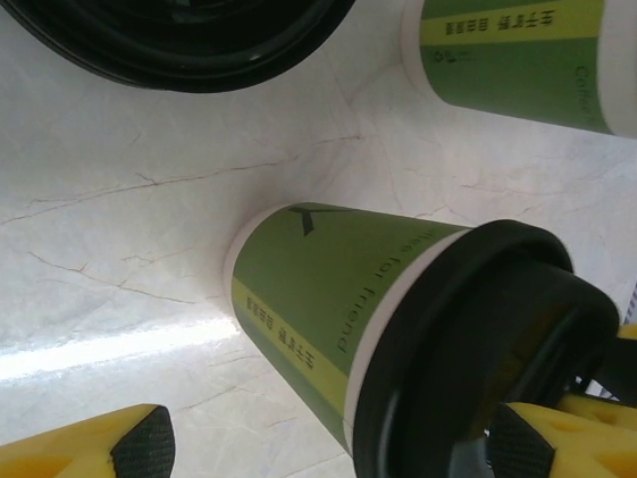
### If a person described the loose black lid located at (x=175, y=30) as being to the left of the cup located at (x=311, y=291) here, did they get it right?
yes

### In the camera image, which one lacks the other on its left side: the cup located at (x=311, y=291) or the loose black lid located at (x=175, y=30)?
the loose black lid

